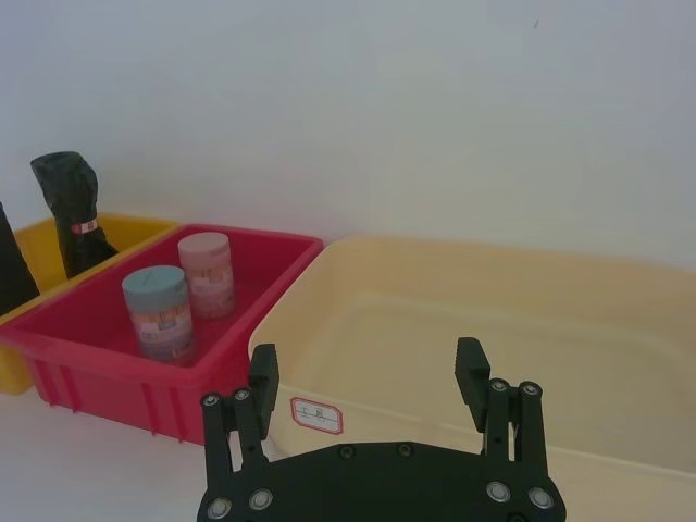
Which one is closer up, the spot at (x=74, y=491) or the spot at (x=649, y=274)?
It looks like the spot at (x=74, y=491) is nearer.
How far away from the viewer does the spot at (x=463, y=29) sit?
Somewhere near 0.359 metres.
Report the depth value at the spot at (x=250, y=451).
That's 0.131 metres.
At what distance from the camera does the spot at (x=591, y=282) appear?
Close to 0.388 metres.
